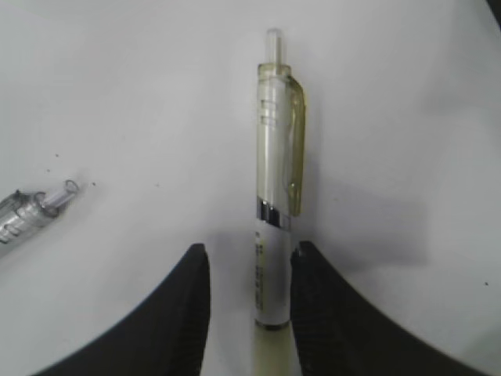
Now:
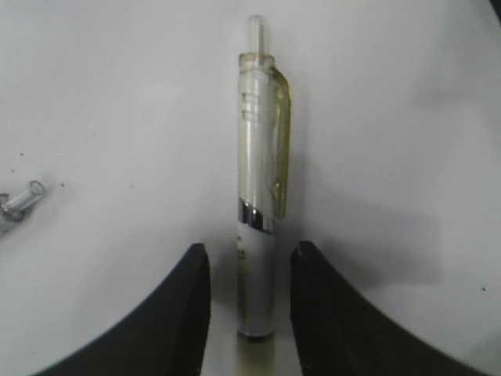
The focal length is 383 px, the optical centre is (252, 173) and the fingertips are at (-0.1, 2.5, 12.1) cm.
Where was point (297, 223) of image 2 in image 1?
[312, 222]
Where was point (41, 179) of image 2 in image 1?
[75, 179]
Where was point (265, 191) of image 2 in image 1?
[282, 190]
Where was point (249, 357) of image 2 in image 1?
[266, 345]
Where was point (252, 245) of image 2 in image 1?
[269, 240]
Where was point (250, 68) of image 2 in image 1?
[268, 77]
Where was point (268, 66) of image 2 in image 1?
[285, 75]
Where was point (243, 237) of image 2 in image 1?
[261, 233]
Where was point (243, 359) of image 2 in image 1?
[259, 347]
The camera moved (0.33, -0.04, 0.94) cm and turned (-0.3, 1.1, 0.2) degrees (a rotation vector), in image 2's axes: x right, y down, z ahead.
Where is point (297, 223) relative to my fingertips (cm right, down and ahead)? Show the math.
In image 1: (312, 222)
Lens distortion: small
With the camera's turn undone = (312, 222) rotated by (0.3, -1.1, -0.2) degrees = (305, 220)
Shift in x = 305 − 297 = 8 px, too small to triangulate
Estimated depth ≈ 12.3 cm
Right of the camera = (x − centre x) × depth / focal length = (297 − 252) × 12.3 / 383 = 1.4 cm
Down from the camera = (y − centre y) × depth / focal length = (223 − 173) × 12.3 / 383 = 1.6 cm
From the fingertips = (right, down, depth) − fingertips = (1.4, 1.6, 12.3) − (-0.1, 2.5, 12.1) = (1.5, -0.9, 0.2) cm
Would closing now pinch that exact spot? maybe
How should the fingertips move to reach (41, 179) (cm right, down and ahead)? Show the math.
In image 1: (75, 179)
Lens distortion: small
With the camera's turn undone = (75, 179) rotated by (0.3, -1.1, -0.2) degrees = (66, 178)
Shift in x = 66 − 41 = 25 px
Pixels from centre = 66 − 252 = -186 px
Depth = (focal length × move right − pixels from centre × move ahead) / shift = (383 × 0.33 − (-186) × 0.94) / 25 = (126.39 − (-174.84)) / 25 = 301.23 / 25 = 12.0 cm
Right of the camera = (x − centre x) × depth / focal length = (41 − 252) × 12.0 / 383 = -6.6 cm
Down from the camera = (y − centre y) × depth / focal length = (179 − 173) × 12.0 / 383 = 0.2 cm
From the fingertips = (right, down, depth) − fingertips = (-6.6, 0.2, 12.0) − (-0.1, 2.5, 12.1) = (-6.5, -2.3, -0.1) cm
Would closing now pinch that exact spot? no
